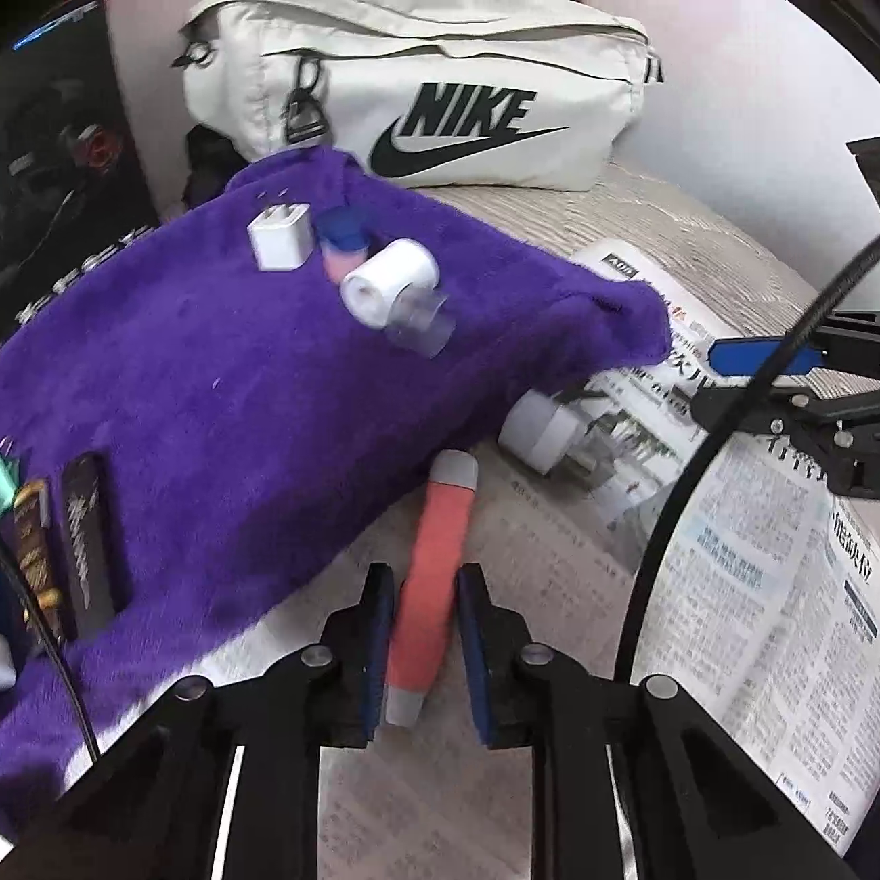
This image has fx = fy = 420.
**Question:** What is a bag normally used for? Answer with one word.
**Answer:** Carrying

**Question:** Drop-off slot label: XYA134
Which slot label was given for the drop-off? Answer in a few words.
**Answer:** XYA134

**Question:** Out of the white charger plug near column 279, row 237 and the purple towel near column 212, row 419, which is closer in?
**Answer:** the purple towel

**Question:** What gripper opening do I need for the object near column 541, row 430 (mm)?
**Answer:** about 23 mm

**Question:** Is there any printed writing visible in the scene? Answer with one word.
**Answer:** Yes

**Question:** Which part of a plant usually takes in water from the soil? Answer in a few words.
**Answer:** The roots

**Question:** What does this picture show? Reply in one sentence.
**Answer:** A black gripper is positioned around a red stick-like object with pale ends, with newspaper, a purple cloth, several small items and a white bag around it.

